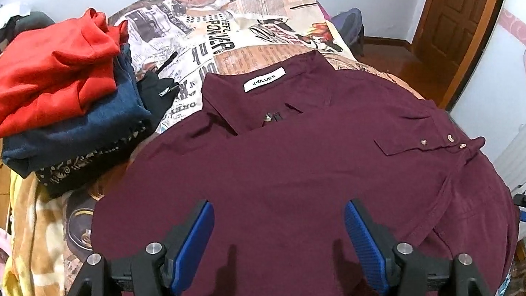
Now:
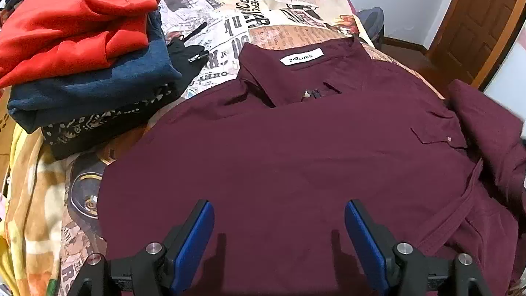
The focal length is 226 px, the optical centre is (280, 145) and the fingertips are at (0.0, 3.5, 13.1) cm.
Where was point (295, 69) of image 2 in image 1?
[257, 93]
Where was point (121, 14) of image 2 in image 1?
[89, 63]
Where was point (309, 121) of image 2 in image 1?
[269, 146]
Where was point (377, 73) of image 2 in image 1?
[342, 84]
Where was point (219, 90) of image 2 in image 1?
[186, 123]
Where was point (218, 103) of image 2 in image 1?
[186, 137]
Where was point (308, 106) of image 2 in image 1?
[270, 130]
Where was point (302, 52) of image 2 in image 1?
[265, 73]
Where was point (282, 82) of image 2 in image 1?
[243, 109]
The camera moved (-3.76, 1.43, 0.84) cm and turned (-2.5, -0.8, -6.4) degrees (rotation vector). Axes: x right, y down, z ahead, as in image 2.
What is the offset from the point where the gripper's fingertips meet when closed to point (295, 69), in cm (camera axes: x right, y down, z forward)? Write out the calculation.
Same point in image 1: (257, 93)
Lens distortion: small
With the camera's turn undone = (257, 93) rotated by (2.5, 0.8, 6.4) degrees = (266, 80)
Disparity in x = 266 - 295 = -29 px
Pixels from centre = 266 - 280 = -14 px
Depth = (focal length * move right - pixels from centre * move ahead) / disparity = (226 * (-3.76) - (-14) * 0.84) / (-29) = (-849.76 - (-11.76)) / (-29) = -838 / (-29) = 28.9 cm
Right of the camera ≈ 2.0 cm
Down from the camera ≈ -10.1 cm
From the fingertips = (right, down, depth) - fingertips = (2.0, -10.1, 28.9) - (0.0, 3.5, 13.1) = (2.0, -13.6, 15.8) cm
Between the fingers? no
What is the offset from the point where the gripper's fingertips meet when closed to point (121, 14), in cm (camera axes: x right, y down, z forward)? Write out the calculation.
Same point in image 1: (89, 63)
Lens distortion: too large to triangulate
Depth ≈ 17.2 cm
Right of the camera ≈ -17.6 cm
Down from the camera ≈ -14.5 cm
From the fingertips = (right, down, depth) - fingertips = (-17.6, -14.5, 17.2) - (0.0, 3.5, 13.1) = (-17.6, -18.0, 4.1) cm
Between the fingers? no
